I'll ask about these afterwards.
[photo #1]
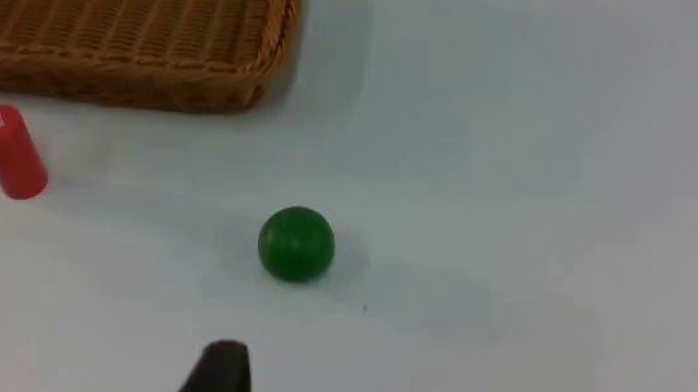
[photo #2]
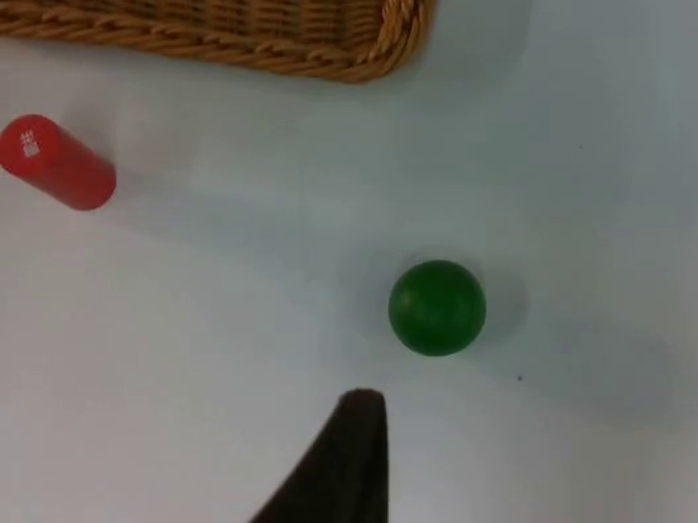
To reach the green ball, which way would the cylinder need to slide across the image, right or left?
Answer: right
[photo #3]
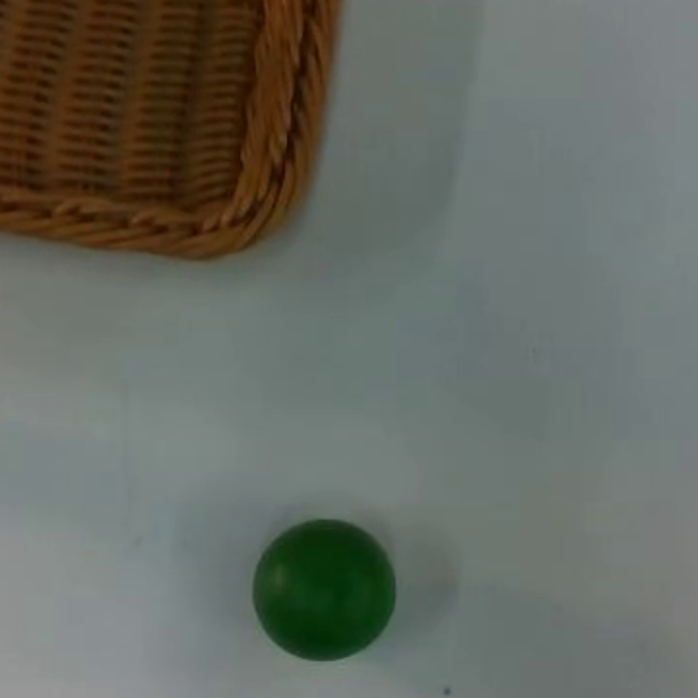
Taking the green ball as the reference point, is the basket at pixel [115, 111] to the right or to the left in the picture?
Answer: left
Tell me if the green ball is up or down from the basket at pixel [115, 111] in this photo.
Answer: down
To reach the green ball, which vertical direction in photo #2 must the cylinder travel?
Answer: down
